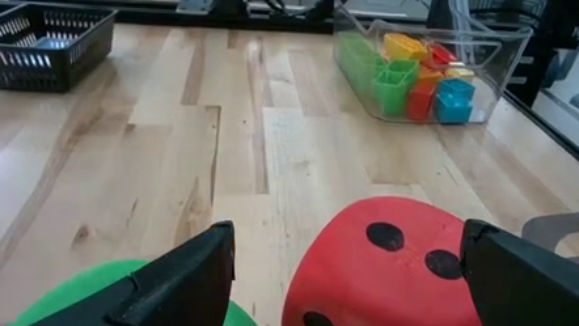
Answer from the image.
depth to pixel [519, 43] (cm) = 43.0
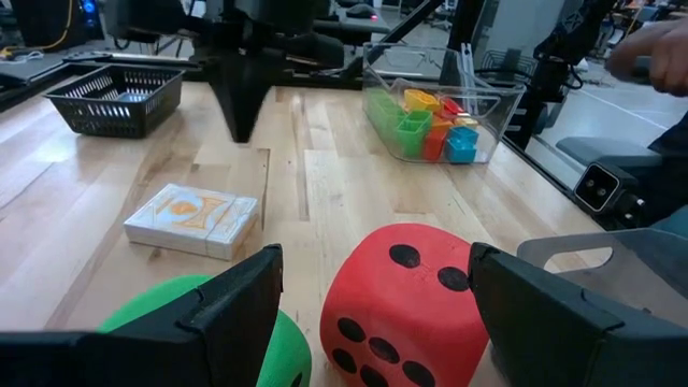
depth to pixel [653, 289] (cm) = 24.3
